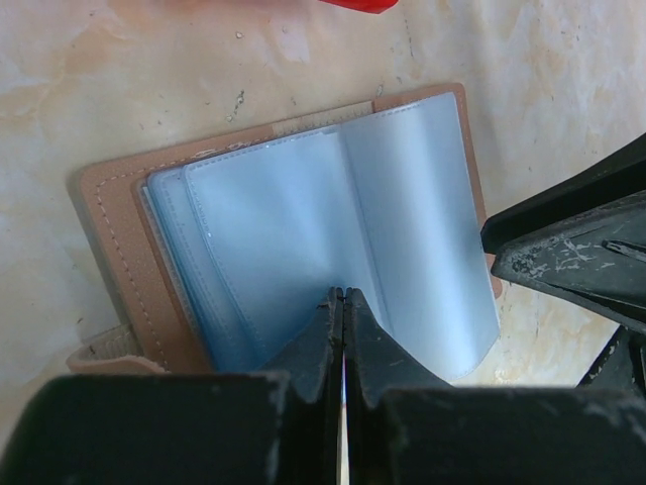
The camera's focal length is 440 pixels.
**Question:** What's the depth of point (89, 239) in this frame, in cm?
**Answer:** 11.3 cm

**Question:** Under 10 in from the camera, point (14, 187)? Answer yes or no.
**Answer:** yes

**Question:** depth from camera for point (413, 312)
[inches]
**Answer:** 6.9 in

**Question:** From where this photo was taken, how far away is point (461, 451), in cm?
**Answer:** 3.0 cm

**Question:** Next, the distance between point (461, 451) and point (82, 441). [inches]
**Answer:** 1.1 in

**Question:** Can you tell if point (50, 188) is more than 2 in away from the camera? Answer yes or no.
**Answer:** yes

